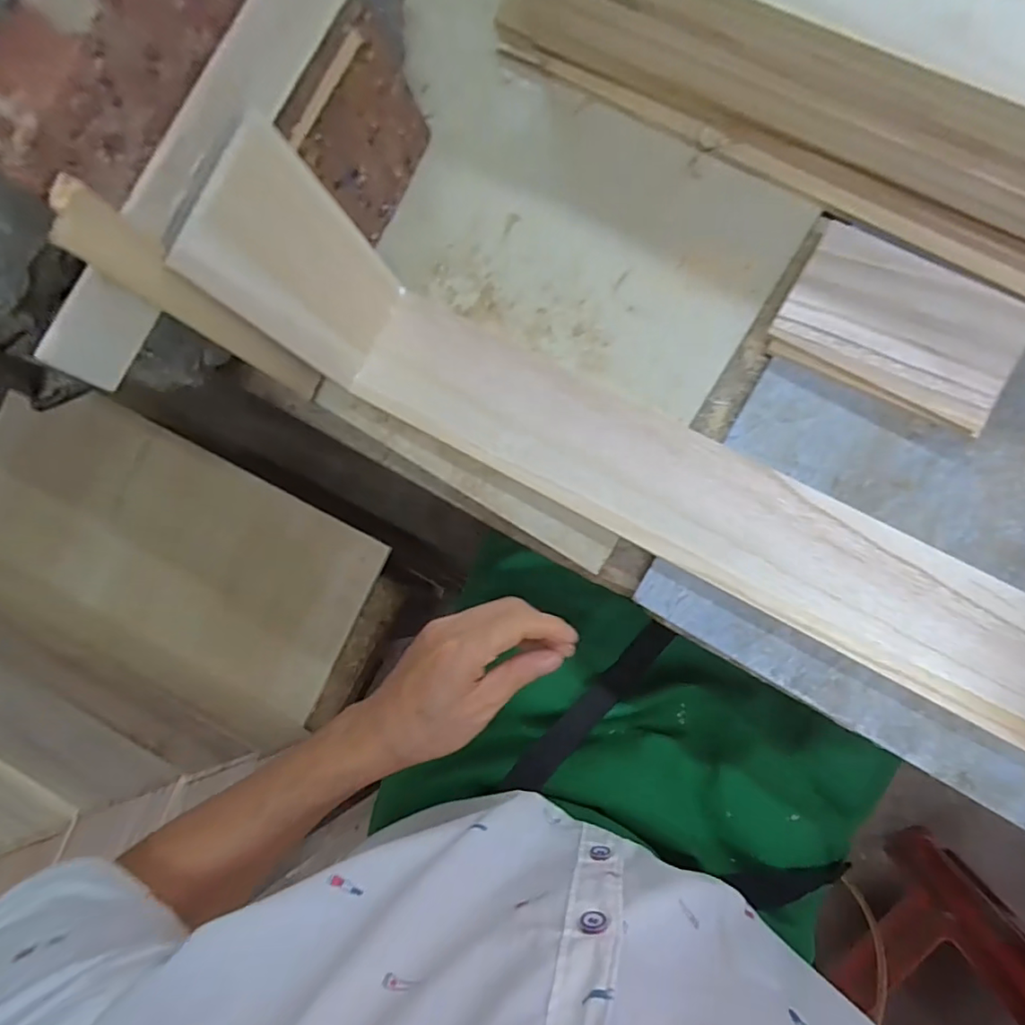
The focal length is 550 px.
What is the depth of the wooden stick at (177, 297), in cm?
32.7
